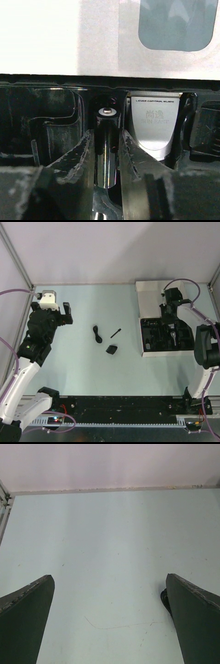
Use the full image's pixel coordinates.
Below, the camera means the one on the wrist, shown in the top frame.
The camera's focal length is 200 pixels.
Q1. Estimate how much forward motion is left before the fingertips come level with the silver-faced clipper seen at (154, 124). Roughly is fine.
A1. Around 10 mm to go.

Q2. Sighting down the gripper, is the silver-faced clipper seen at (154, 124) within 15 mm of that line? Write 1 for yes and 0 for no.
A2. 0

